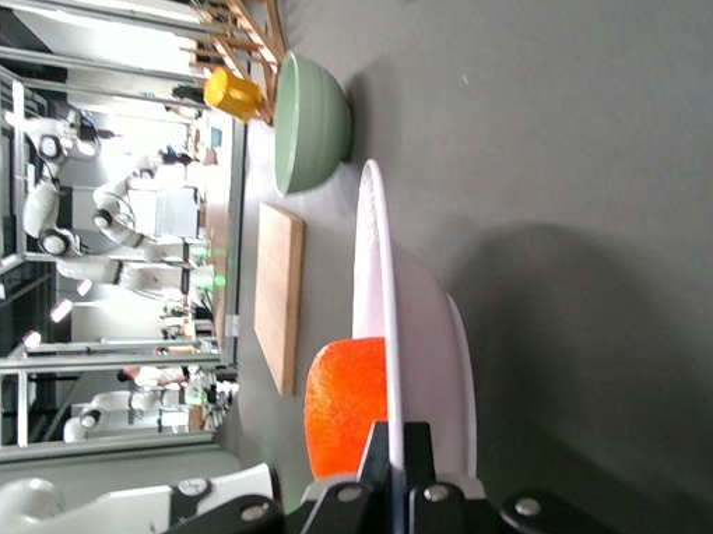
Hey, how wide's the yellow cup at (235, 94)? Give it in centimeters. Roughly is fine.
6 centimetres
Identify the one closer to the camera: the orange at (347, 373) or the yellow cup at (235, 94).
the orange
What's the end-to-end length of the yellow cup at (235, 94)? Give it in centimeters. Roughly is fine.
9 centimetres
